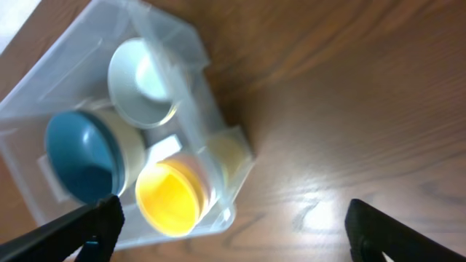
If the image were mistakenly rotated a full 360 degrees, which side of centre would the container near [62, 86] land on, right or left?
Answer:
left
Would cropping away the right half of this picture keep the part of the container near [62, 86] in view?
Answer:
yes
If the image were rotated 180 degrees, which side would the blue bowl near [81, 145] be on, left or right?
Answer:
right
